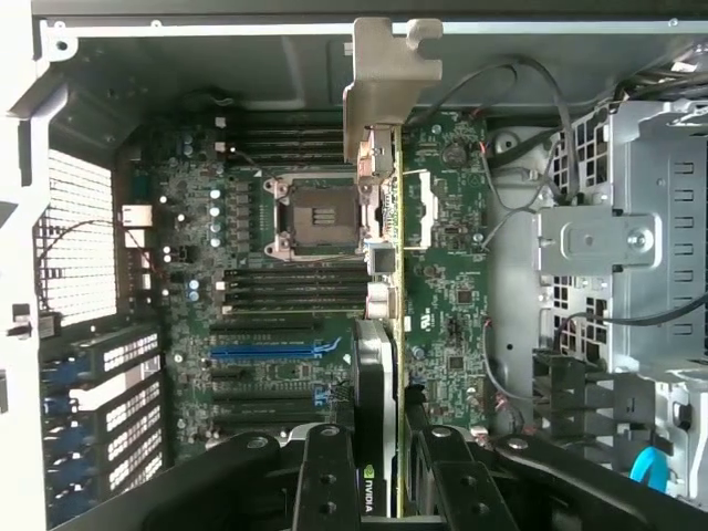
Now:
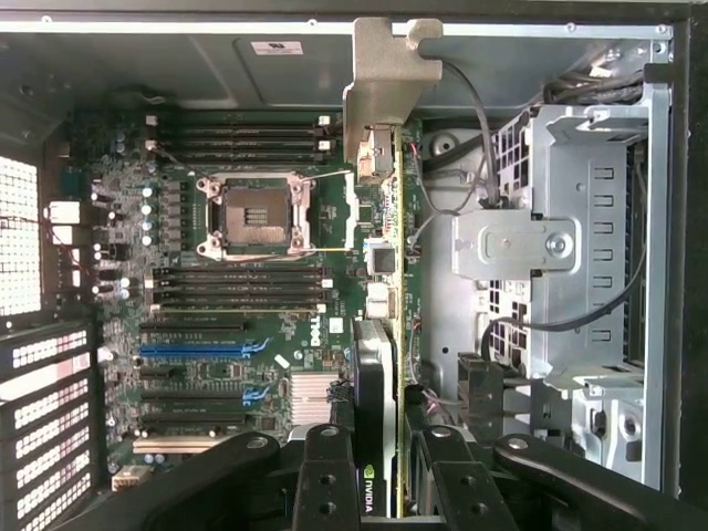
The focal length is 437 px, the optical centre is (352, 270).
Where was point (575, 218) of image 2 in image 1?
[656, 213]
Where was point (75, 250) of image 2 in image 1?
[146, 253]
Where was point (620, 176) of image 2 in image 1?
[700, 171]
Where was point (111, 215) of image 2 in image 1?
[180, 217]
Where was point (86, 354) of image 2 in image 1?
[157, 357]
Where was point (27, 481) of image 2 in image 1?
[117, 484]
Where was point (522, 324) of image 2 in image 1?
[602, 319]
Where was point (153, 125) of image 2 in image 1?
[221, 127]
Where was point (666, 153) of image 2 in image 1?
out of view
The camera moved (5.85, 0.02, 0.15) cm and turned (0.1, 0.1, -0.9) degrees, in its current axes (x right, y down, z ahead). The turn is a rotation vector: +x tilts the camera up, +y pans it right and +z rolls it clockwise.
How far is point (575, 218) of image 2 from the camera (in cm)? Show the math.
Same point in image 1: (656, 213)
Lens distortion: small
Without the rotation = (656, 213) rotated by (-0.1, -0.1, 0.9) degrees = (656, 219)
Shift in x = 656 - 575 = 81 px
Pixels from centre = 656 - 352 = 304 px
Depth = (focal length * move right - pixels from centre * move ahead) / shift = (437 * 5.85 - 304 * 0.15) / 81 = (2556.45 - 45.6) / 81 = 2510.85 / 81 = 31.0 cm
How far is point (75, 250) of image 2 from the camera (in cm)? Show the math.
Same point in image 1: (146, 253)
Lens distortion: small
Without the rotation = (146, 253) rotated by (-0.1, -0.1, 0.9) degrees = (145, 251)
Shift in x = 145 - 75 = 70 px
Pixels from centre = 145 - 352 = -207 px
Depth = (focal length * move right - pixels from centre * move ahead) / shift = (437 * 5.85 - (-207) * 0.15) / 70 = (2556.45 - (-31.05)) / 70 = 2587.5 / 70 = 37.0 cm
